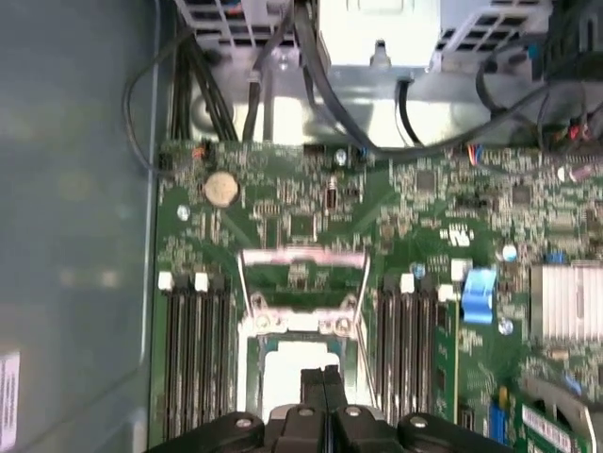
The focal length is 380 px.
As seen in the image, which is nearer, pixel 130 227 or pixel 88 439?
pixel 88 439

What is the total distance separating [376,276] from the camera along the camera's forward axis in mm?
223

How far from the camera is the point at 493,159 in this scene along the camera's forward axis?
0.226 m

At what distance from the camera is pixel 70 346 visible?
148mm

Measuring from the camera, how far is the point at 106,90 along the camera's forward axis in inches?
6.66

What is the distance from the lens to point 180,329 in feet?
0.729

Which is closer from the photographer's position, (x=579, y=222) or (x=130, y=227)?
(x=130, y=227)

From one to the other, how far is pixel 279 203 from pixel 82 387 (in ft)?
0.442

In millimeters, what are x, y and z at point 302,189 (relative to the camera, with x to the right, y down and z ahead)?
(2, -25, 227)

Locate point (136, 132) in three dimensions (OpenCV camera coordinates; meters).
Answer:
(-0.088, -0.053, 0.201)

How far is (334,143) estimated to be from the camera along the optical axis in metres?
0.227

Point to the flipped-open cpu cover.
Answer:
(301, 254)

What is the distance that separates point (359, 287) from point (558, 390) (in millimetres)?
106

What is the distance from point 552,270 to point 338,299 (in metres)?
0.125

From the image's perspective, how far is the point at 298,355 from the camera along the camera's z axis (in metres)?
0.215

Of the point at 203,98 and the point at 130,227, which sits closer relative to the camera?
the point at 130,227

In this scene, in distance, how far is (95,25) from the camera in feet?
0.519

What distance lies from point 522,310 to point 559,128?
11.5cm
